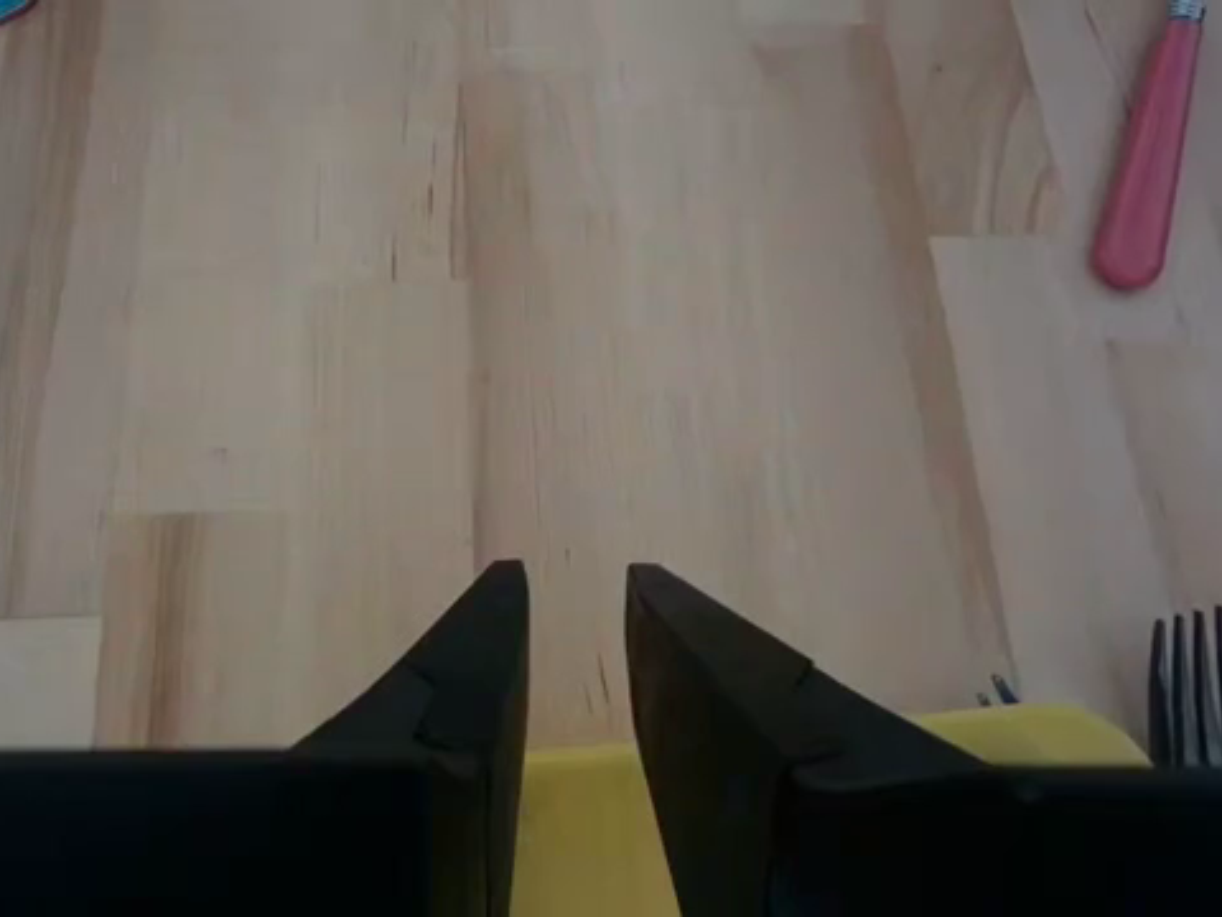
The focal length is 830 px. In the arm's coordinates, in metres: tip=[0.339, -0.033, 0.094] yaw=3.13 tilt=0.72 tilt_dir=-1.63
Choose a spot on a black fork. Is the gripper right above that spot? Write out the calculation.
Black fork: pixel (1195, 701)
Spot straight below the gripper: (548, 691)
Error right in the image ≈ 0.165 m
Error up in the image ≈ -0.004 m
Image right, in the arm's axes = (cos(yaw), sin(yaw)) = (cos(3.13), sin(3.13)) = (-1.000, 0.012)
Image up, in the arm's axes = (-sin(yaw), cos(yaw)) = (-0.012, -1.000)
Move = error right · image right + error up · image up = 0.165 · (-1.000, 0.012) + (-0.004) · (-0.012, -1.000) = (-0.165, 0.006) m
Target = tip + move = (0.339, -0.033) + (-0.165, 0.006) = (0.174, -0.027) m
Length of the move = √((-0.165)² + 0.006²) = 0.165 m
Lined up (within 0.02 m)? 0.165 ≥ 0.02, so no
